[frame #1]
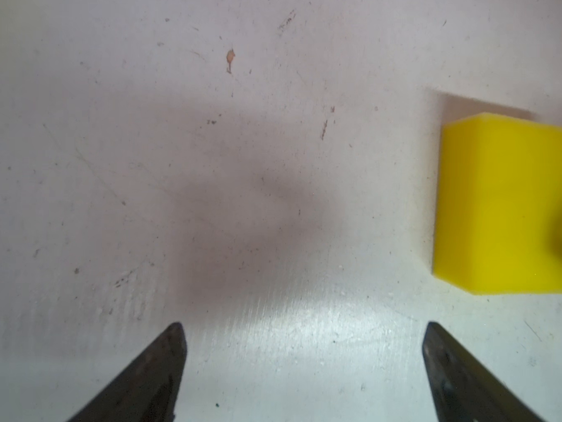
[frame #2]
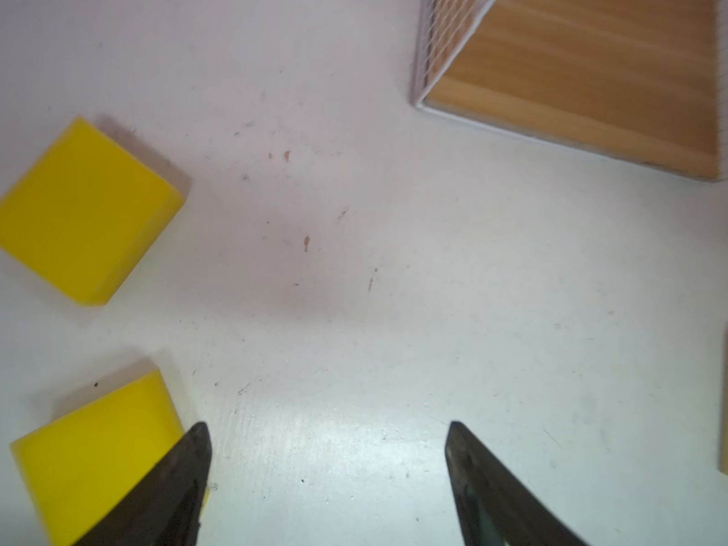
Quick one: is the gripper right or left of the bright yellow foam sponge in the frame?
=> right
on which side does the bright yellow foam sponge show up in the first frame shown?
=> right
